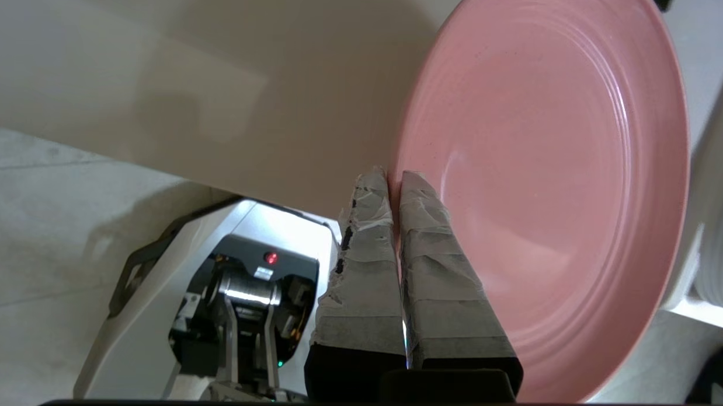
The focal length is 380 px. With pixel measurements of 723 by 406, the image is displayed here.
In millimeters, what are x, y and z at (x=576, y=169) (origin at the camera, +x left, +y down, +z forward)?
(-116, -18, 203)

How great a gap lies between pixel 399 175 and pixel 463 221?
0.06 metres

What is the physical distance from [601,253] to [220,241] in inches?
32.30

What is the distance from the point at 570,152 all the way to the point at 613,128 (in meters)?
0.03

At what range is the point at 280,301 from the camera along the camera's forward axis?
102.1 cm

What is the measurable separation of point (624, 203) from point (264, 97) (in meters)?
0.21

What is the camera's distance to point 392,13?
243 mm

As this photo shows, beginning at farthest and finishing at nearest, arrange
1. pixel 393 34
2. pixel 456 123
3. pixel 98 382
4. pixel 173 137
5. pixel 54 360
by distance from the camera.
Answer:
1. pixel 54 360
2. pixel 98 382
3. pixel 393 34
4. pixel 173 137
5. pixel 456 123

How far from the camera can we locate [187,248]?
2.843ft

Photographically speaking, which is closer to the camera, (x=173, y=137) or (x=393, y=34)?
(x=173, y=137)

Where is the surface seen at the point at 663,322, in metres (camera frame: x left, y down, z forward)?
(-1.783, 0.710, 2.218)

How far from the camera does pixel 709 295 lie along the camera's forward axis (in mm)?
489

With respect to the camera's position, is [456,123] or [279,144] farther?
[279,144]

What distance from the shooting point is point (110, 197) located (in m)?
0.98

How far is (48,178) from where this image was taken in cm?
91.8

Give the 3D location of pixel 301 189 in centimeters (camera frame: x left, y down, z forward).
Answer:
(3.8, -0.9, 24.0)

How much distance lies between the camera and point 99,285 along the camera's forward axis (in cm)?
102.1

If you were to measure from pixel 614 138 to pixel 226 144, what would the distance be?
215 mm

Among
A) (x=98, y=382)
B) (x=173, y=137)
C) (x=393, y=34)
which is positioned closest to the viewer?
(x=173, y=137)

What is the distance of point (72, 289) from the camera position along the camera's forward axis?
995 millimetres

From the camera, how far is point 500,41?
0.17 meters

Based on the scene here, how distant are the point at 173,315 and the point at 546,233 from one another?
0.91m
